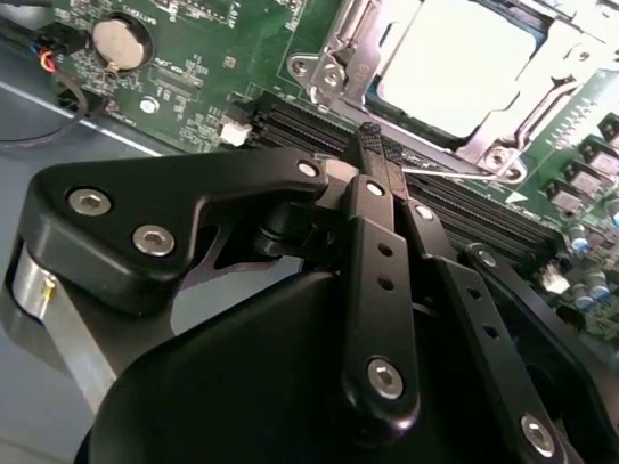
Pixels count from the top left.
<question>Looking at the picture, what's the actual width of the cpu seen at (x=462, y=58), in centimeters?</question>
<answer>4.2 cm.</answer>
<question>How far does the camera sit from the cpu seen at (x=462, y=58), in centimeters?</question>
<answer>14.9 cm.</answer>
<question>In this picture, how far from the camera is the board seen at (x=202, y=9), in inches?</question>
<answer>6.4 in.</answer>
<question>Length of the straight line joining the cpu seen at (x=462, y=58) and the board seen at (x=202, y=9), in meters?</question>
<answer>0.094 m.</answer>
